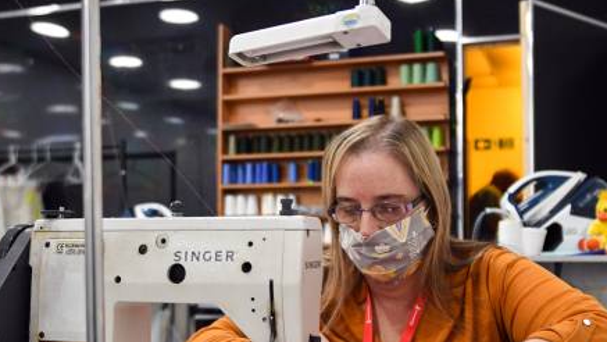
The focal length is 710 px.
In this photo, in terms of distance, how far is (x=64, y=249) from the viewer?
4.17ft

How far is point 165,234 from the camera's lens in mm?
1201

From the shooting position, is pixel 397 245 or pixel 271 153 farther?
pixel 271 153

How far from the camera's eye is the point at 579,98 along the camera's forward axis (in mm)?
3738

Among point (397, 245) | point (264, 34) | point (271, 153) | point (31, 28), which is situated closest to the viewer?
point (264, 34)

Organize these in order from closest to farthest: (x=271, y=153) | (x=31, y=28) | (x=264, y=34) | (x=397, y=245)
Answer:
(x=264, y=34)
(x=397, y=245)
(x=271, y=153)
(x=31, y=28)

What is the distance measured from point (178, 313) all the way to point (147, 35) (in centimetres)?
236

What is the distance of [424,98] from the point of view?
4568 mm

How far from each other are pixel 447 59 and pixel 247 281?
356 cm

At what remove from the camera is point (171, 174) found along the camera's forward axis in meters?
5.05

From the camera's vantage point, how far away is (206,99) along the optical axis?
5.18 m

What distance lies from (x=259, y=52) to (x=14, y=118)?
5031 millimetres

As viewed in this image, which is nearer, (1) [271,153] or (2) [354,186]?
(2) [354,186]

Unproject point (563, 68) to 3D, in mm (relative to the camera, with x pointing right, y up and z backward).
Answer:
(1355, 531, -3730)

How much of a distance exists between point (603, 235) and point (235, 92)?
2.99 meters

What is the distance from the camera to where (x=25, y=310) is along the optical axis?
1277 mm

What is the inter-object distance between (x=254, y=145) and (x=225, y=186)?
35cm

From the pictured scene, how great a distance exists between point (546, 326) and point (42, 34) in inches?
200

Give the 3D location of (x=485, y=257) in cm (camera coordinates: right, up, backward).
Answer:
(38, -18, -149)

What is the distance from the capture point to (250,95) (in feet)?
16.0

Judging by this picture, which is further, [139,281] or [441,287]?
[441,287]

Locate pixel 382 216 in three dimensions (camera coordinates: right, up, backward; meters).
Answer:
(0.16, -0.09, -1.42)

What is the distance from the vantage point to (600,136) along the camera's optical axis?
374 cm
